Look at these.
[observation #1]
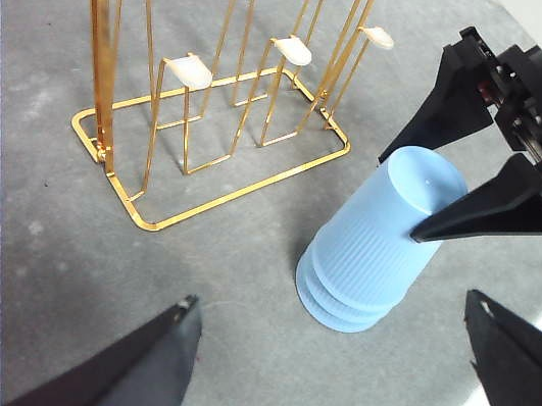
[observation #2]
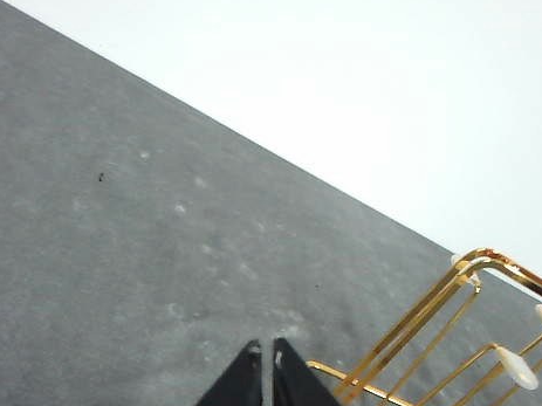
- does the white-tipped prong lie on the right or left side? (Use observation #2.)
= right
